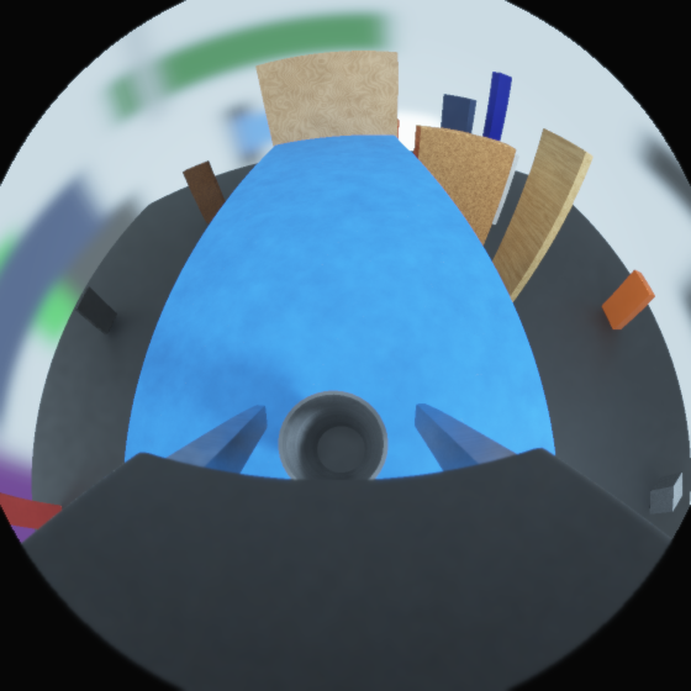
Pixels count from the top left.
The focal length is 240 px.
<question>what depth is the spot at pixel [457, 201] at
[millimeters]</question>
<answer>1079 millimeters</answer>
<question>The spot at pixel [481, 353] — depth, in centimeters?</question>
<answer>25.3 centimeters</answer>
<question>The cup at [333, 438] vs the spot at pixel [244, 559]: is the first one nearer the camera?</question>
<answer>No</answer>
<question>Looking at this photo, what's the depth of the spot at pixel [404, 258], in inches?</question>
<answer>13.2 inches</answer>
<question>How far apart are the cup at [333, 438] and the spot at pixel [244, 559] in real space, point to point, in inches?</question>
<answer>7.9 inches</answer>
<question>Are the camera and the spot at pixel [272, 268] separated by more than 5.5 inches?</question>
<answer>Yes</answer>
